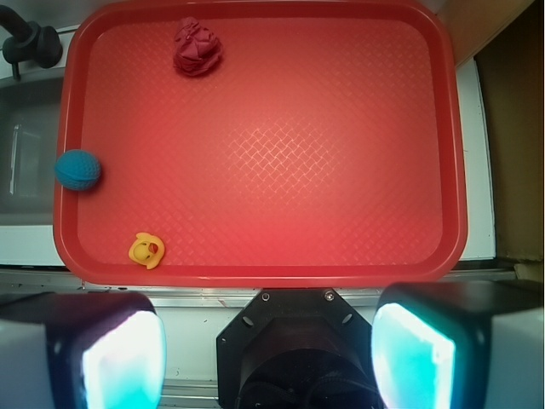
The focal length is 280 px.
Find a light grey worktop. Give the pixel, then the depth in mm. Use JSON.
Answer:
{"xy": [477, 170], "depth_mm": 285}

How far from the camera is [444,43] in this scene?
0.271 meters

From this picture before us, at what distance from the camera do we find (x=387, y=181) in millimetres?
278

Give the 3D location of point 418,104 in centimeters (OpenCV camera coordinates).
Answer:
(16.5, -10.8, 28.1)

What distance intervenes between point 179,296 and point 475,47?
0.388m

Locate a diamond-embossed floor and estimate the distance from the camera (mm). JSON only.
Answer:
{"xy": [281, 162], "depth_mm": 283}

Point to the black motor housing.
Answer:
[289, 349]

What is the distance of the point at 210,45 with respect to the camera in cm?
26.6

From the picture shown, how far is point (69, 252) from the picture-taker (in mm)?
270

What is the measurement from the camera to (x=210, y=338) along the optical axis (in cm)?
28.1

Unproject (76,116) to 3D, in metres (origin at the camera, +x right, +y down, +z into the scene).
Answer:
(-0.195, -0.099, 0.288)

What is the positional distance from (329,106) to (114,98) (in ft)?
0.754

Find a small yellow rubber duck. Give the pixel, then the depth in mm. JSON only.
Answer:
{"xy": [146, 250], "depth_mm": 263}

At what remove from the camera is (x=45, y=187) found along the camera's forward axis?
306 millimetres

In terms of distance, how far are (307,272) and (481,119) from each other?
0.819ft

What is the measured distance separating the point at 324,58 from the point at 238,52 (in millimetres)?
92

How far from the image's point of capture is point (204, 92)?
0.292 metres

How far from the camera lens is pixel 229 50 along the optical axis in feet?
0.964
